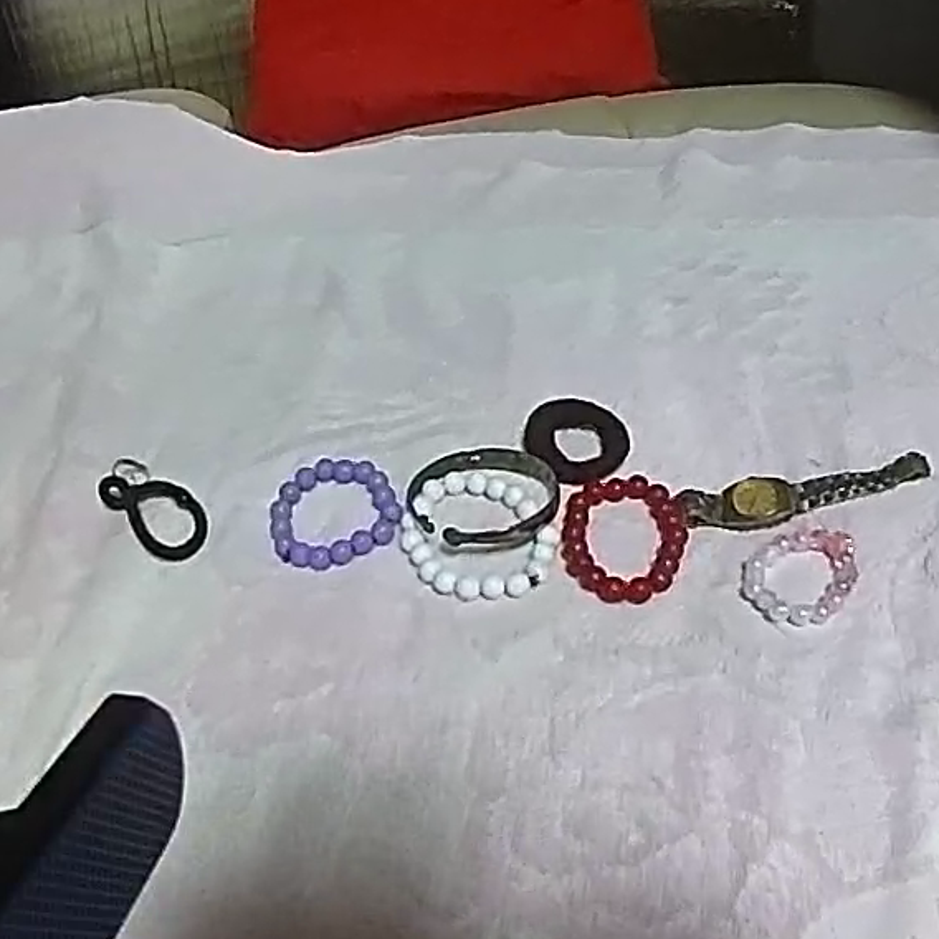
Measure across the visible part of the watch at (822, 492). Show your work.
Actual size ≈ 10.2 cm
Edge pixels: (687, 513), (926, 477)
Apparent size = √((926 − 687)² + (513 − 477)²) = 242 px
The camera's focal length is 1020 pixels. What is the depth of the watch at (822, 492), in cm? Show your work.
Depth = focal length × actual size ÷ apparent size = 1020 × 10.2 ÷ 242 = 43.0 cm
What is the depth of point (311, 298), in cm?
58.5
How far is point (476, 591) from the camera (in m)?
0.38
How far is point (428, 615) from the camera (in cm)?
37.5
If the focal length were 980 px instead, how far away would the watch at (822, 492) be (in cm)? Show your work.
Depth = focal length × actual size ÷ apparent size = 980 × 10.2 ÷ 242 = 41.3 cm
